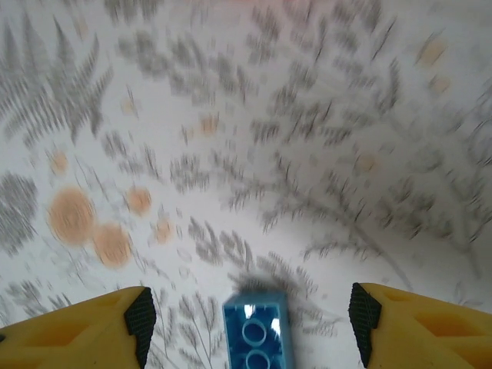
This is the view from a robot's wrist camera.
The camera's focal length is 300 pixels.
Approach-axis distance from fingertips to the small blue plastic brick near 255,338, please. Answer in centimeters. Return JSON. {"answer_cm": 3.9}
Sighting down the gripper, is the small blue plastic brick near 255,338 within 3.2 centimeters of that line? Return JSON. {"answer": false}
